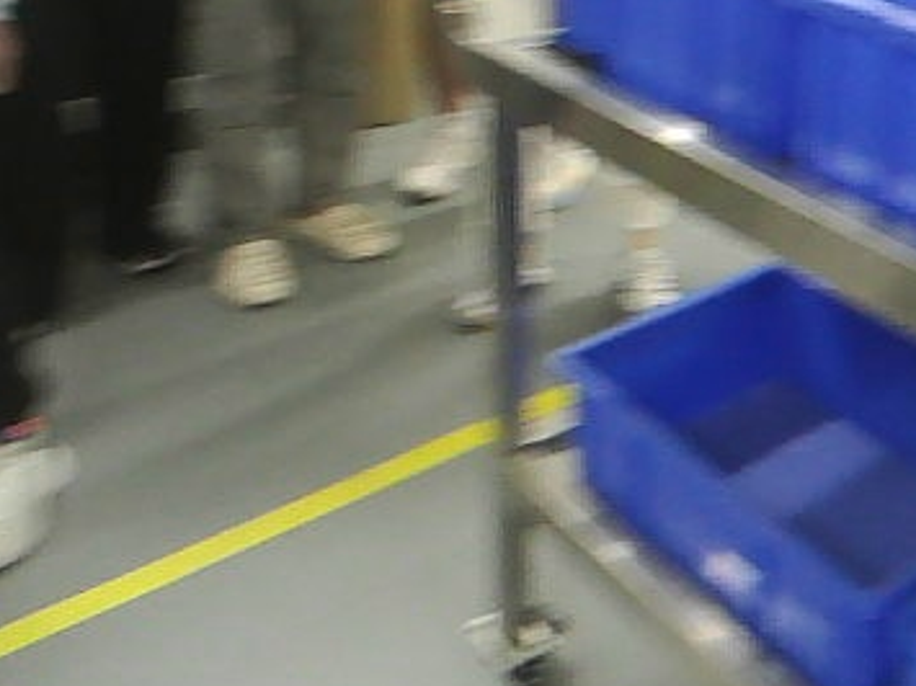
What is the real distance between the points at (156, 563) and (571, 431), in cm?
78.7
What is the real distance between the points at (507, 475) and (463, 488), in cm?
8.1
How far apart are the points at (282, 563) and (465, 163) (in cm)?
130.7
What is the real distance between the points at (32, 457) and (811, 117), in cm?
147.4
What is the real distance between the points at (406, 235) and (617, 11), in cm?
158.5
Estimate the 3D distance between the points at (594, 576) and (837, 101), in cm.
111.7
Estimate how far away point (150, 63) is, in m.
2.623
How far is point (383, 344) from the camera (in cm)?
240.7
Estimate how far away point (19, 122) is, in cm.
239.8
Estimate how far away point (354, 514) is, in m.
1.995
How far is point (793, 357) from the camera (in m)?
1.596
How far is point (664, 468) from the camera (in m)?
1.337
